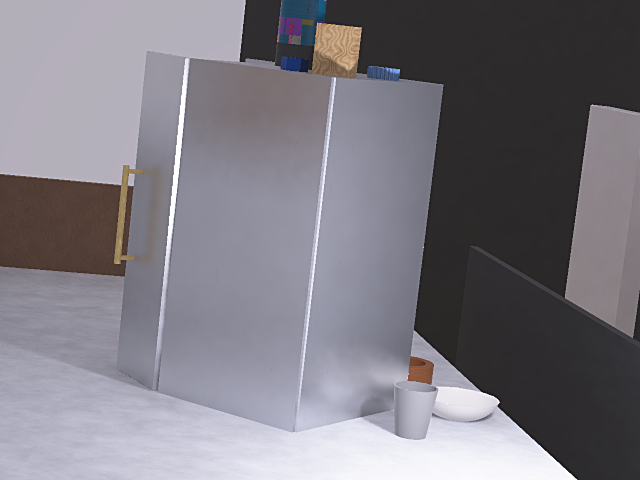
> Please determine how far apart the gear at (383, 73) and point (292, 391) are. Answer in centimeters. Just the number.
54
> I want to know how far the block at (336, 50) is from the camera. Answer in centimeters. Just the number.
250
> Looking at this photo, what's the depth of point (269, 211) in centimeters? Just the number.
252
> How far away from the viewer does the gear at (383, 73) sit in centimeters? Just the number.
261
> Is the cup at (413, 408) in excess of 120 centimeters from the lens? True or false?
true
> Depth reading at the bowl at (463, 404) in centimeters? Just the number.
279
> If I'm looking through this camera, how far away is point (292, 391) in centimeters? Just the number.
251
